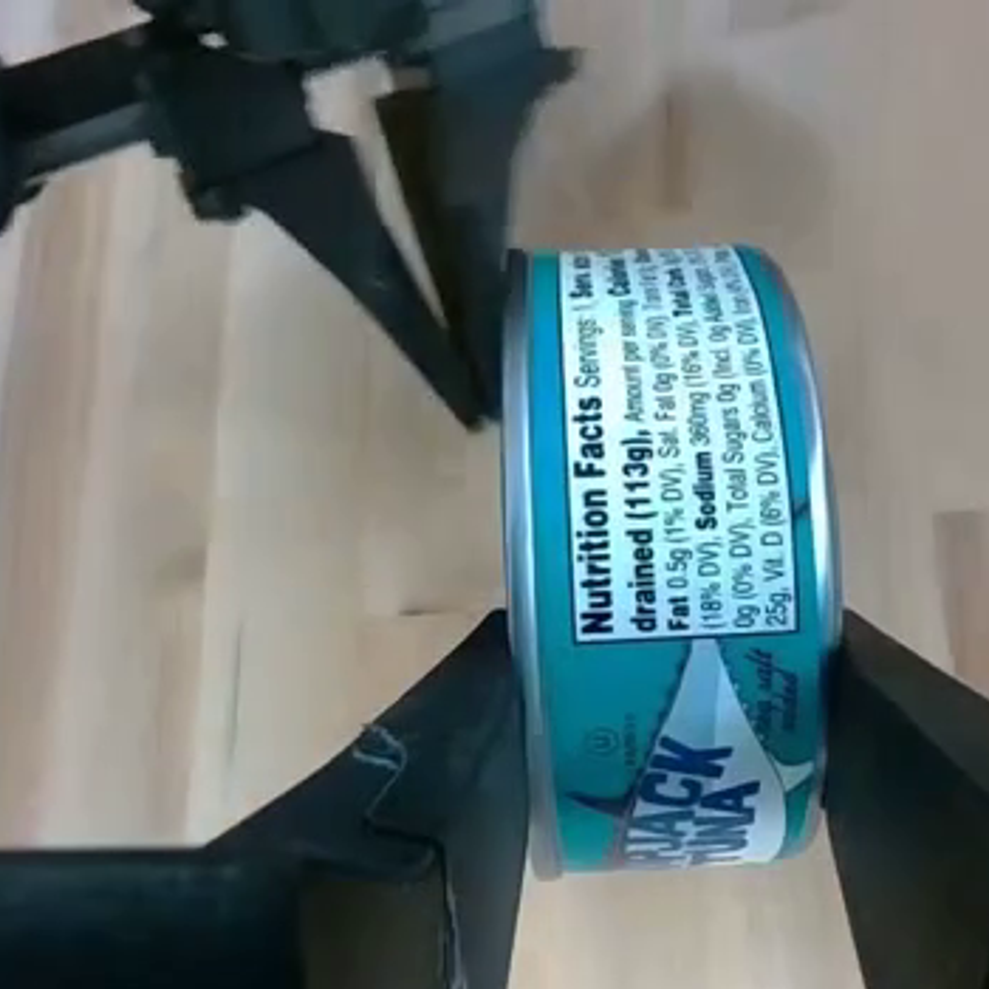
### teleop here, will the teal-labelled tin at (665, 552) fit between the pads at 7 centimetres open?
yes

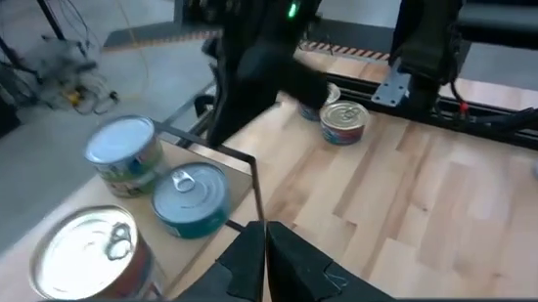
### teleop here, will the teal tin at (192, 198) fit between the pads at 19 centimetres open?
yes

